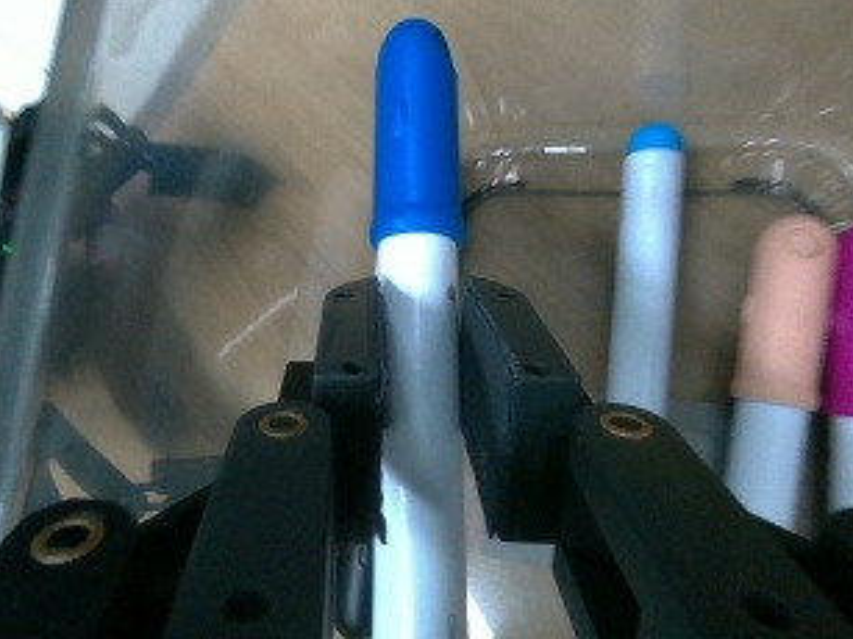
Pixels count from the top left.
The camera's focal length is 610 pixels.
Q: I'm curious how wide the blue cap at 415,129 is.
(A) 3.2 centimeters
(B) 1.6 centimeters
A: B
Q: Of the blue-capped marker at 654,165 and the blue cap at 415,129, which has the smaller depth?
(A) the blue-capped marker
(B) the blue cap
A: B
